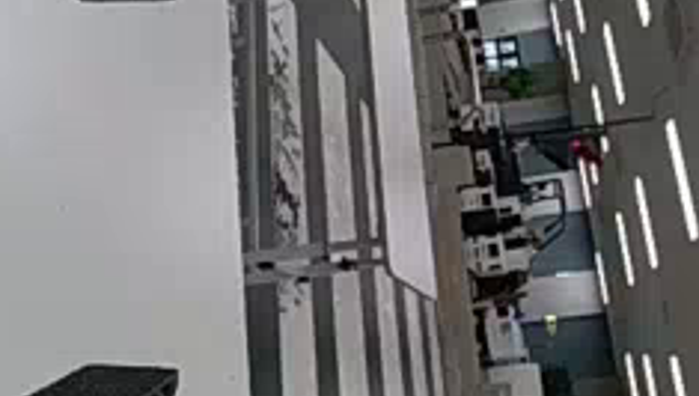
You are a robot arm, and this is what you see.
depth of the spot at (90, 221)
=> Roughly 455 millimeters
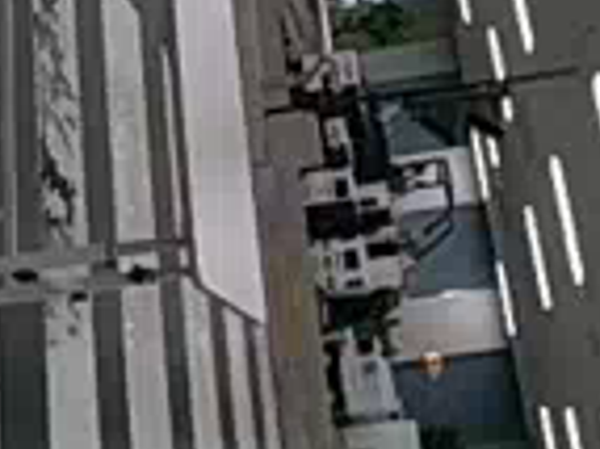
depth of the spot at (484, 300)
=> Roughly 11160 millimeters
